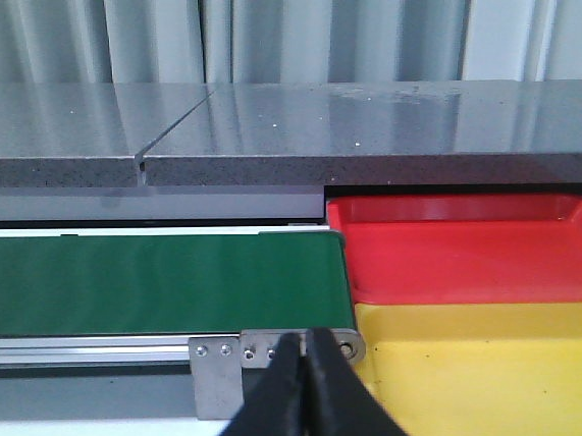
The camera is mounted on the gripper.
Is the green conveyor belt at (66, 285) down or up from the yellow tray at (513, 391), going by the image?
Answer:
Up
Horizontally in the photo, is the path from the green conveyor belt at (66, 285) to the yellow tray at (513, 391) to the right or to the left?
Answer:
Right
